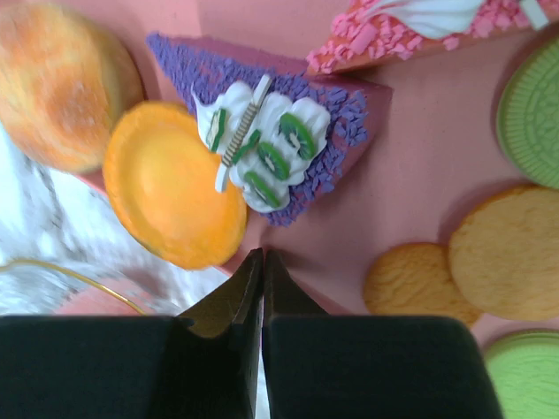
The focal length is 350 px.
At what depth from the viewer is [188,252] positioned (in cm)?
13.8

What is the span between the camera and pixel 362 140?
9.0 centimetres

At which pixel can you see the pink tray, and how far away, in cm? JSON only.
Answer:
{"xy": [411, 201], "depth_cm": 12.0}

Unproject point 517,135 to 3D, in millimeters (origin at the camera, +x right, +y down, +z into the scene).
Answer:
(66, -20, 95)

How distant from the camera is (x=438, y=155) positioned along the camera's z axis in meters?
0.111

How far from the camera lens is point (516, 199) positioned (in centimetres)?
10.2

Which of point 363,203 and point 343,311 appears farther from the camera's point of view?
point 343,311

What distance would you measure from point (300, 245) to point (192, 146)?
0.190ft

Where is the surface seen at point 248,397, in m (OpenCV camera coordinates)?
(-0.007, 0.040, 0.072)

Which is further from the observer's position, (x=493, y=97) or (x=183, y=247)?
(x=183, y=247)

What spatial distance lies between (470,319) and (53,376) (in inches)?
5.11

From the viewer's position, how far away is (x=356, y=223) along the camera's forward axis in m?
0.131

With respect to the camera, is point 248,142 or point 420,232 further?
point 420,232

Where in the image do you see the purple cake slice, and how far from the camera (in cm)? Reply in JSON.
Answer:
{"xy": [336, 122], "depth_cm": 9.0}

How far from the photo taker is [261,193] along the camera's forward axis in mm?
100

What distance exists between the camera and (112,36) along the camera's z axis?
0.131m

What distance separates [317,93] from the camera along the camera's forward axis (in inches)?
3.40

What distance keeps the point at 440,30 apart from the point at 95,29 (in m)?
0.115

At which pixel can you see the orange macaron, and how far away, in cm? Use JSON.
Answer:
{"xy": [173, 194], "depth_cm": 13.5}
